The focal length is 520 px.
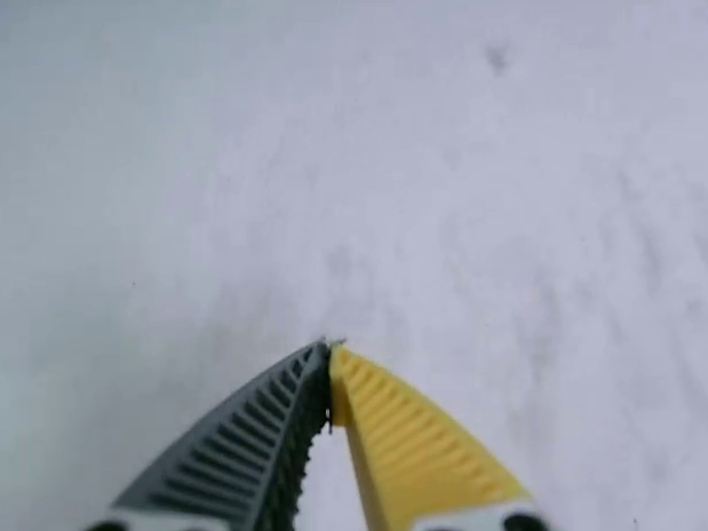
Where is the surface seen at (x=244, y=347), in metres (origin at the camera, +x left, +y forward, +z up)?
(0.039, 0.184, -0.029)

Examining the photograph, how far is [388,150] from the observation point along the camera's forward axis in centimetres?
21.5

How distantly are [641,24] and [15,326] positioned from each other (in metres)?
0.292

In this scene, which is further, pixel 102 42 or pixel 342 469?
pixel 102 42

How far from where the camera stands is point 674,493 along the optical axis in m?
0.156

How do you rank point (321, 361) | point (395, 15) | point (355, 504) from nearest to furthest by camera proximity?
point (321, 361), point (355, 504), point (395, 15)

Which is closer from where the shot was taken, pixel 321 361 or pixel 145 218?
pixel 321 361

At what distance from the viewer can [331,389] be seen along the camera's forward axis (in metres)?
0.119

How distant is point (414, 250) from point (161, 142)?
13.1cm

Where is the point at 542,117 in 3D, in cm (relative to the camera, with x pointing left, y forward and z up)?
(-7.7, 21.4, 6.1)

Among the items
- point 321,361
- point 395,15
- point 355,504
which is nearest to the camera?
point 321,361

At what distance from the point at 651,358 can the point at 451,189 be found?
0.089 m

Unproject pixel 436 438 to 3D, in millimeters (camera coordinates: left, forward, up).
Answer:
(-15, 96, -32)

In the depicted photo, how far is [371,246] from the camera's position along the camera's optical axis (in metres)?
0.196

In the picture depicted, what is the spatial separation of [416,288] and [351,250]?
29mm

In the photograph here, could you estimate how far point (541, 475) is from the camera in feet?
0.527

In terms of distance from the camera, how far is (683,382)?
16.8 cm

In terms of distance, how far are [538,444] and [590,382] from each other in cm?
2.7

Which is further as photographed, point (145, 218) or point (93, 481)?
point (145, 218)

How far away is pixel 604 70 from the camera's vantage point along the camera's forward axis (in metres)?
0.222

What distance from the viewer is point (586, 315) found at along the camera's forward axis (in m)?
0.178

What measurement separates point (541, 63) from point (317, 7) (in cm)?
11.9

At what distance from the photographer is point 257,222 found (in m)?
0.208
